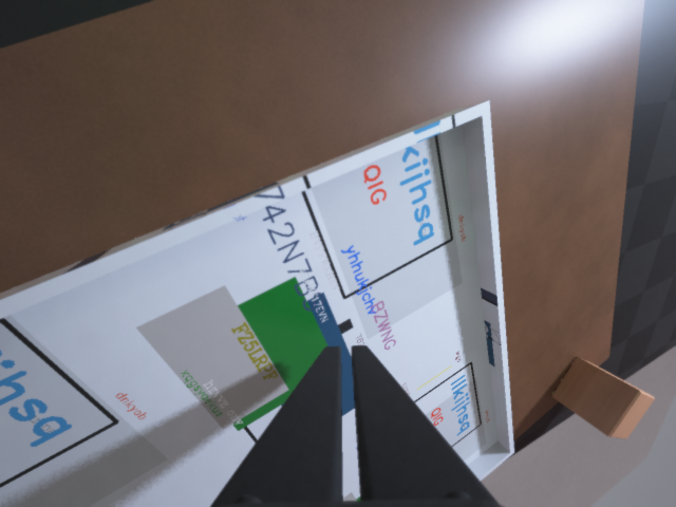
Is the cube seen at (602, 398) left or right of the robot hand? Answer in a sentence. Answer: Pretty sure it's right.
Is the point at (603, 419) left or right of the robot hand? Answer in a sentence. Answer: Pretty sure it's right.
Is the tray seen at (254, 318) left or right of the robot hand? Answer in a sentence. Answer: Pretty sure it's left.
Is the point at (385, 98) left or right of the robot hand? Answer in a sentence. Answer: Pretty sure it's right.
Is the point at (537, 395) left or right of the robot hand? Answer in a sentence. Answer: Pretty sure it's right.
